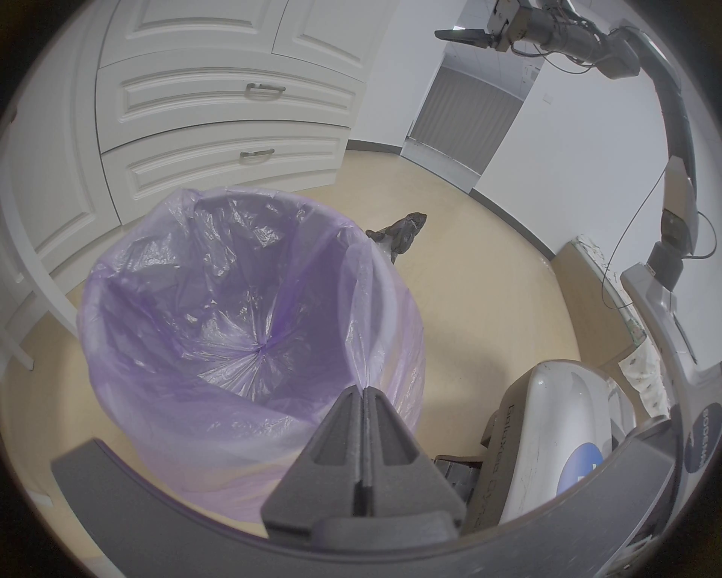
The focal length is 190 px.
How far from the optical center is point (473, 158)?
5.352 feet

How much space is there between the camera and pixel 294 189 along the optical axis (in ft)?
2.22

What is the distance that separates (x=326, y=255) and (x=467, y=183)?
2268 mm

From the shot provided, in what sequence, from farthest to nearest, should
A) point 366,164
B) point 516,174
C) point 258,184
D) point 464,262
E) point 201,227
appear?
point 516,174 → point 366,164 → point 464,262 → point 258,184 → point 201,227

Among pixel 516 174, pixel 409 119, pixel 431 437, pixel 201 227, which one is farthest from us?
pixel 409 119

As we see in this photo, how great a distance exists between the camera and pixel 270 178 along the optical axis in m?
0.56

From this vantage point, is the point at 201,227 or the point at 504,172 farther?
the point at 504,172

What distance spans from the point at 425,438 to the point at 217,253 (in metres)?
0.42

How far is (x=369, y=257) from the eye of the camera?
0.478 feet

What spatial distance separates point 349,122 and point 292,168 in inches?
11.43

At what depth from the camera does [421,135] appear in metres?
1.90

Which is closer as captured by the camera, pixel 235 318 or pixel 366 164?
pixel 235 318

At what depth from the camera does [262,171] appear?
0.51m

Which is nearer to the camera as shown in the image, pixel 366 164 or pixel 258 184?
pixel 258 184

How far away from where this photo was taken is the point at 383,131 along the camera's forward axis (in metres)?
1.58

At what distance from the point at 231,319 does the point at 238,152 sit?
0.48m

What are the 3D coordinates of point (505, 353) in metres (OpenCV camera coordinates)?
(0.427, 0.189, 0.477)

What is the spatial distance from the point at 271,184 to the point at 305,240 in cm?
56.1

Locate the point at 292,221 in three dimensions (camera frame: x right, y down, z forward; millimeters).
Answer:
(-70, -70, 188)

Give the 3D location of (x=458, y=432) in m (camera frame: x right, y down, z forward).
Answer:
(0.191, 0.279, 0.304)

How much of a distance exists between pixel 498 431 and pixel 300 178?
85.5 cm

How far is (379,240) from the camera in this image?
1.542 feet

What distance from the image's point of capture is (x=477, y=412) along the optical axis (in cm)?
34.1
